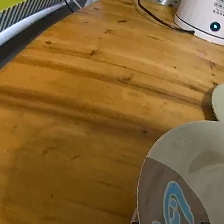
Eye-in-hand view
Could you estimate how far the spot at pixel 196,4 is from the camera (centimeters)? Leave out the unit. 40.8
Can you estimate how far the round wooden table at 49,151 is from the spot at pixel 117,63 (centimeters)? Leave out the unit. 15.8
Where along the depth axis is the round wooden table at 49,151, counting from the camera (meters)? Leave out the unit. 0.191
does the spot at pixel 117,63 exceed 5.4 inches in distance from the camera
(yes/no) yes
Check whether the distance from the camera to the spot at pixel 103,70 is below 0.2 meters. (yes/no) no
